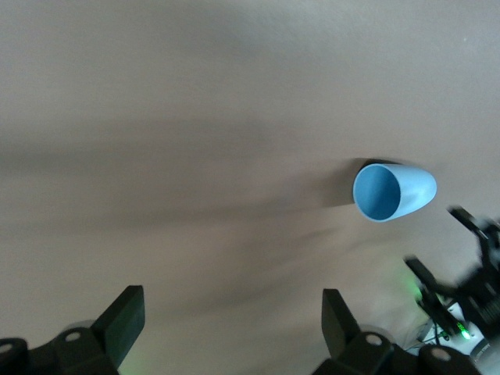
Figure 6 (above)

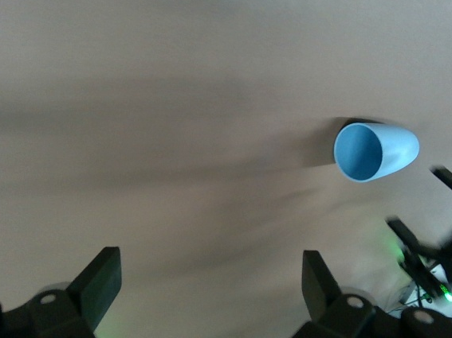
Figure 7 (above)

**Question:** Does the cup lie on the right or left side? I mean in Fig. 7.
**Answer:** Right

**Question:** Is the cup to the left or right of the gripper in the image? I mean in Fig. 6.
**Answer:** Right

